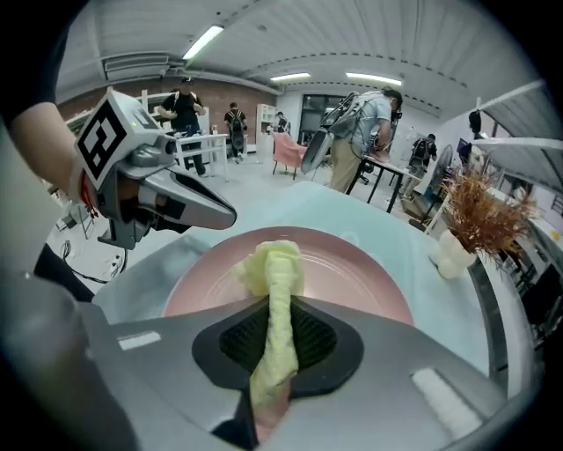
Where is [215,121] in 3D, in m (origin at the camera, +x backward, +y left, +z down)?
(-3.115, 1.936, -3.195)

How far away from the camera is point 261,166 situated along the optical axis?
312.5cm

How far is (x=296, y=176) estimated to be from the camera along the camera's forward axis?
2716mm

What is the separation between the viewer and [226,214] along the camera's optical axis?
136 mm

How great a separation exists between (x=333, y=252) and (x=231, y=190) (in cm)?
208.1

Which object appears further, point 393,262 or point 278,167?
point 278,167

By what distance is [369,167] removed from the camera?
2.808 m

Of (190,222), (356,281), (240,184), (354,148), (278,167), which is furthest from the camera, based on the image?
(278,167)

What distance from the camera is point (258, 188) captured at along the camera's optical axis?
2129 millimetres

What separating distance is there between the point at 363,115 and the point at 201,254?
134.3 cm

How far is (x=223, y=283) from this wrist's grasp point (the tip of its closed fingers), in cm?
7.2

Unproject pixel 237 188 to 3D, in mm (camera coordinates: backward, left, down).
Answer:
(-2045, 703, -623)

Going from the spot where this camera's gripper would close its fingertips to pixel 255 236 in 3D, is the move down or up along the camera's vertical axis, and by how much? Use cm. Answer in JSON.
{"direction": "up", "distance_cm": 4.1}

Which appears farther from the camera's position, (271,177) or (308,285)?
(271,177)

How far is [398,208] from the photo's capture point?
6.991 ft

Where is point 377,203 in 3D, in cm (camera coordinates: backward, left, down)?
(-216.6, -185.5, -46.2)

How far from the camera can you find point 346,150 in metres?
0.976

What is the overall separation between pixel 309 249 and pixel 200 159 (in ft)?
9.300

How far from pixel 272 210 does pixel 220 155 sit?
3.741 m

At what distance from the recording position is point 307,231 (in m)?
0.188

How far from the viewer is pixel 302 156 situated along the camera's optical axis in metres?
2.366

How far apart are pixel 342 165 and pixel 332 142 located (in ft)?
0.744

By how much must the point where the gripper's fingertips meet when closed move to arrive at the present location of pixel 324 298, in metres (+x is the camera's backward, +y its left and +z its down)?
(-0.039, -0.060, 0.033)

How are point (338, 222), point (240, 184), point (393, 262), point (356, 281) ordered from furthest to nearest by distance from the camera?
point (240, 184), point (338, 222), point (393, 262), point (356, 281)

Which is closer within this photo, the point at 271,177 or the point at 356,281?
the point at 356,281

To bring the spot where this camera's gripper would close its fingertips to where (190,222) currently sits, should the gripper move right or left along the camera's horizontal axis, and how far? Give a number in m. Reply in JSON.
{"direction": "left", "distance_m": 0.080}

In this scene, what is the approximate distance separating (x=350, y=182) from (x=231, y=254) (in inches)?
51.77
